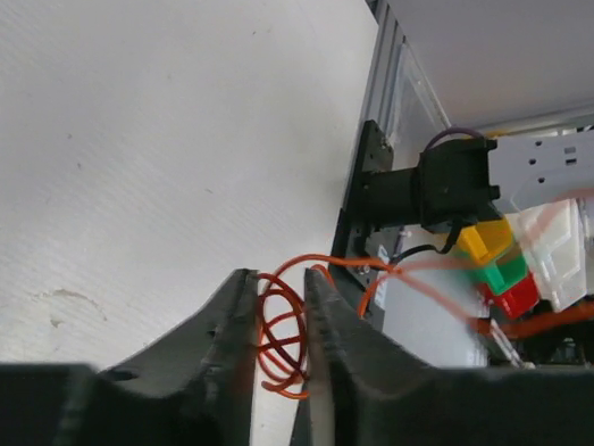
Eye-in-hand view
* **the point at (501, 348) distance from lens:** 96.9 centimeters
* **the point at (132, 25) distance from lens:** 30.6 centimeters
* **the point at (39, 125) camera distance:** 25.0 centimeters
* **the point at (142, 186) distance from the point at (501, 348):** 87.3 centimeters
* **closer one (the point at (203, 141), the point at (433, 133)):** The point at (203, 141)
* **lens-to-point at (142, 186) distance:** 30.3 centimeters
